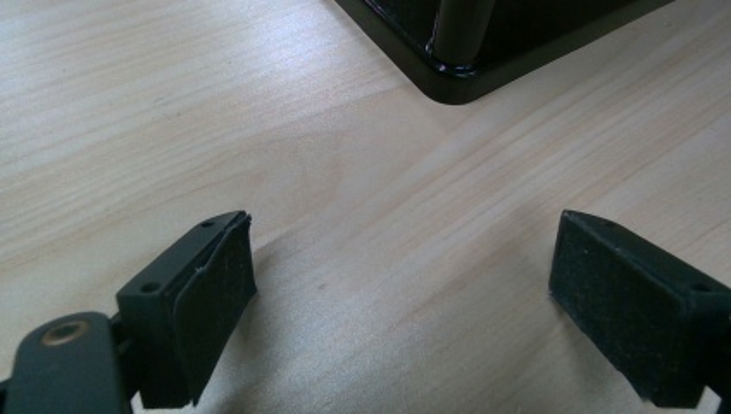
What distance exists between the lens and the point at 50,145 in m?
0.125

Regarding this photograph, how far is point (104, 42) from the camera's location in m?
0.149

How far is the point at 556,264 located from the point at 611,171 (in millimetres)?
52

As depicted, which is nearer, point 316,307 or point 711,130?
point 316,307

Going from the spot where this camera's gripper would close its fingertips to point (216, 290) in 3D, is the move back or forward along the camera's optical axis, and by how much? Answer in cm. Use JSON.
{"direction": "back", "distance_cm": 4.1}

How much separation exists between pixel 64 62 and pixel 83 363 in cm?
14.2

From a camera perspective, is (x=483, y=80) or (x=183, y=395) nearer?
(x=183, y=395)

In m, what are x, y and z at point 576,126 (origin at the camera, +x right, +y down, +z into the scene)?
(0.073, -0.028, 0.129)

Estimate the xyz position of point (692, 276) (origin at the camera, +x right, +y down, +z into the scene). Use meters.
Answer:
(0.054, 0.011, 0.061)

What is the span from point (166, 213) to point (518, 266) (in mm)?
105

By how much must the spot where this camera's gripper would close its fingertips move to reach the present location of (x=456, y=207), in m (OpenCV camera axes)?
(0.018, -0.007, 0.001)

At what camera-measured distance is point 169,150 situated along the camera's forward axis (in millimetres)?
124

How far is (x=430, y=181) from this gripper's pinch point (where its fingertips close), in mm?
20

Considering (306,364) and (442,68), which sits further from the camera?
(442,68)

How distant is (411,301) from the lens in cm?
10.1

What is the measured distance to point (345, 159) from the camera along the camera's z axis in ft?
0.403

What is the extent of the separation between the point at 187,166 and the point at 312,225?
1.86 inches

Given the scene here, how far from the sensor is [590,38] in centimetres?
14.8

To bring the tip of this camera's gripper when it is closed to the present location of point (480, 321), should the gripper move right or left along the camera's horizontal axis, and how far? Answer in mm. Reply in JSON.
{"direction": "right", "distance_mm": 21}

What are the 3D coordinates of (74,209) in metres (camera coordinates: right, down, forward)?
(-0.089, 0.001, 0.114)

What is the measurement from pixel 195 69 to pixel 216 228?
91 mm

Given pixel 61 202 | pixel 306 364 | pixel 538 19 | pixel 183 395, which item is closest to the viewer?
pixel 183 395

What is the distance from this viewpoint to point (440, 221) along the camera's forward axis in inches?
4.43

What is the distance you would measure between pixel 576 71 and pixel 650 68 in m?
0.030

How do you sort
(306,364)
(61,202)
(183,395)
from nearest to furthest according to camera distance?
(183,395)
(306,364)
(61,202)

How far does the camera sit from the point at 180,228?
4.38 inches

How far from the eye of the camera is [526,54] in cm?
13.2
